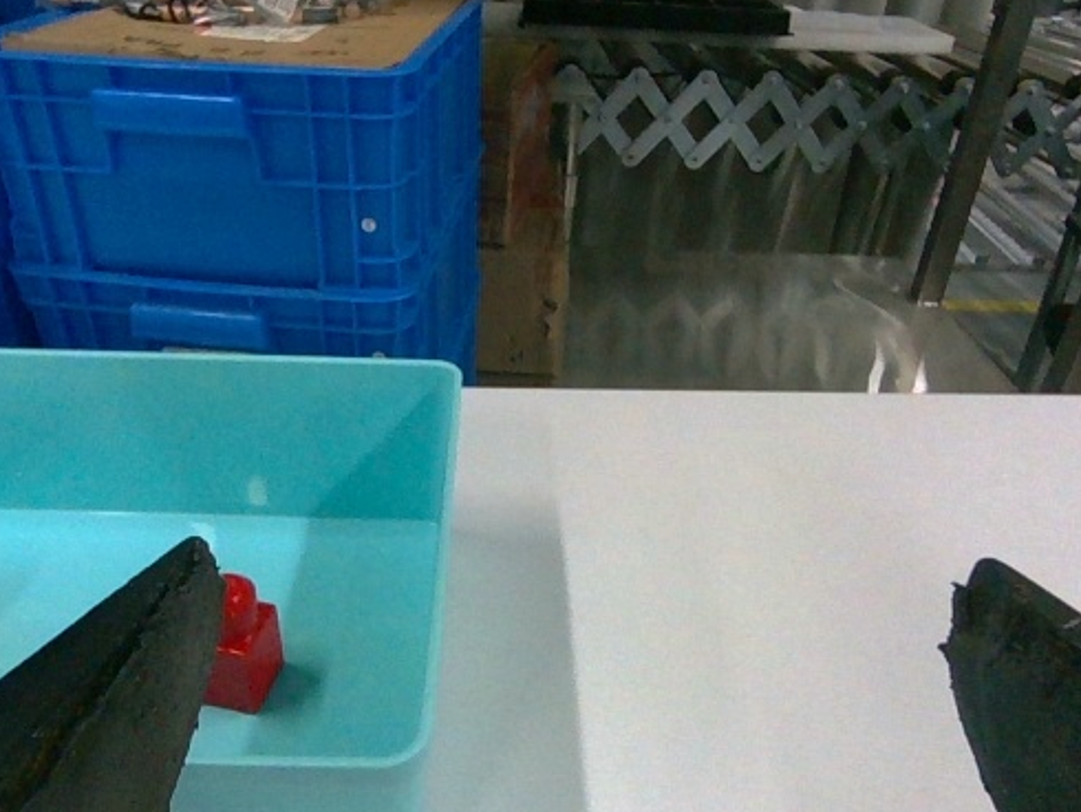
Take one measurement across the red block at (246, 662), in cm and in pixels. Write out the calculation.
Actual span ≈ 4.9 cm
Edges: (239, 709), (256, 599)
Span in pixels = sqrt((256 - 239)^2 + (709 - 599)^2) = 111 px
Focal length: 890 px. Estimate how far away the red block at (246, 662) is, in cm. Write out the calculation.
Depth = focal length * actual span / span in pixels = 890 * 4.9 / 111 = 39.3 cm
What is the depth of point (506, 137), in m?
0.982
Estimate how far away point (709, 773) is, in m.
0.373
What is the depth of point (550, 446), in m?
0.565
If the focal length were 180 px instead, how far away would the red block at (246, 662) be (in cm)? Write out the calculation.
Depth = focal length * actual span / span in pixels = 180 * 4.9 / 111 = 7.9 cm
